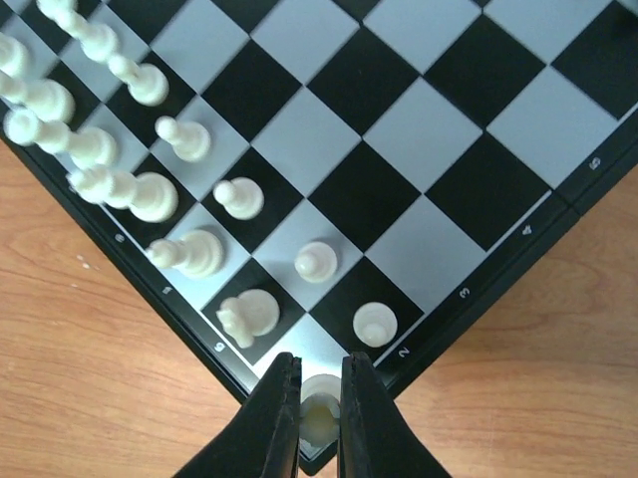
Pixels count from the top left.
How far is pixel 92,328 from where the picture was taken? Give it in inches.
That's 7.3 inches.

How far away from the viewer does pixel 48,433 sit? Give it in inches.
I'd say 7.4 inches.

Tell me the distance between the camera and pixel 386,383. Give it in inches.
About 5.8 inches.

In three-dimensional space, how far apart are pixel 48,433 and pixel 550,410? Give it in inches.
I get 8.9 inches.

Between pixel 115,212 and pixel 492,26, what's closest to the camera?
Pixel 492,26 is closest.

What's the distance from my viewpoint to pixel 86,445? Give it in inches.
Maybe 7.2 inches.

